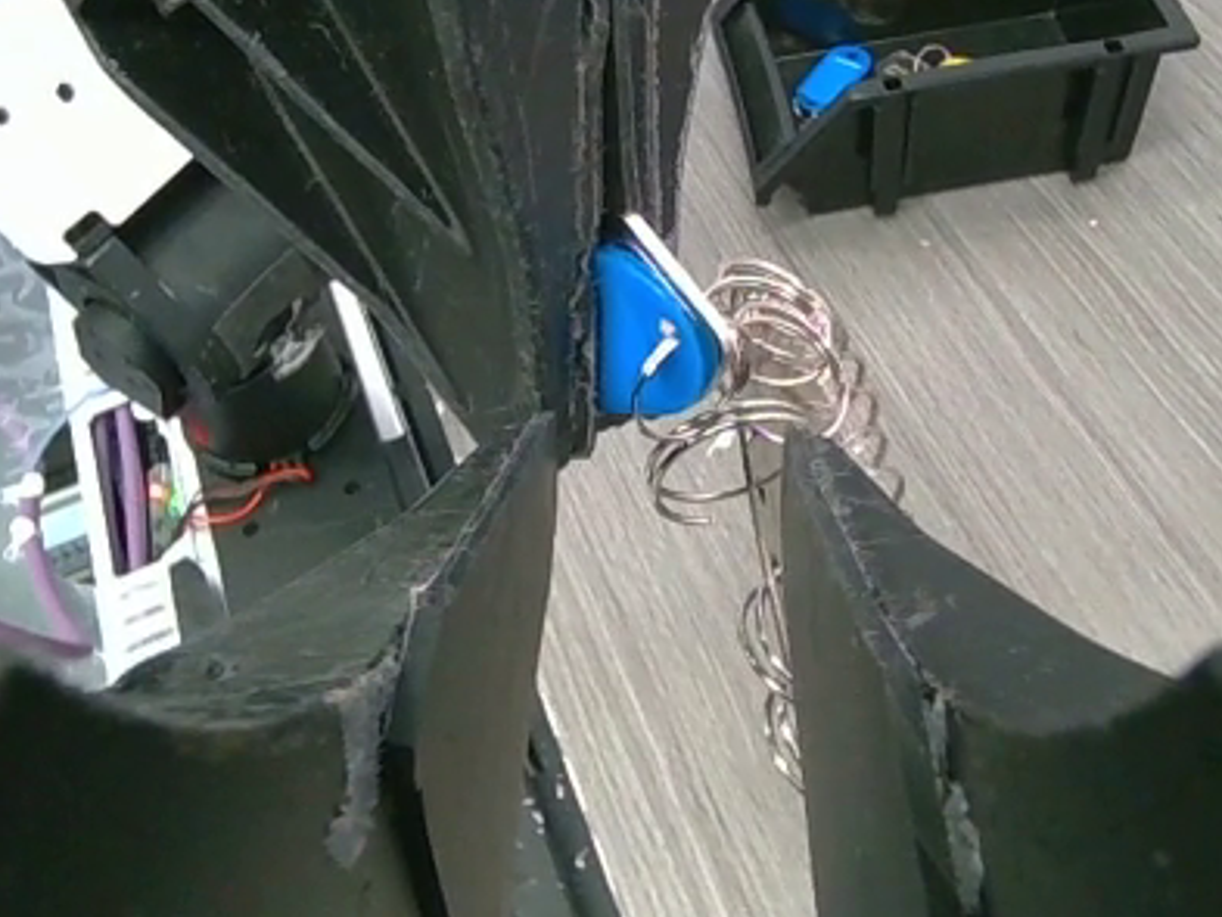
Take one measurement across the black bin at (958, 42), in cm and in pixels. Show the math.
Actual size: about 18.7 cm
Edge pixels: (732, 82), (1176, 4)
Size in the image = sqrt((1176 - 732)^2 + (82 - 4)^2) = 451 px
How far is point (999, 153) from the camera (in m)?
0.518
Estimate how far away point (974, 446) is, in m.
0.464
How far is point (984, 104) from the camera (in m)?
0.489
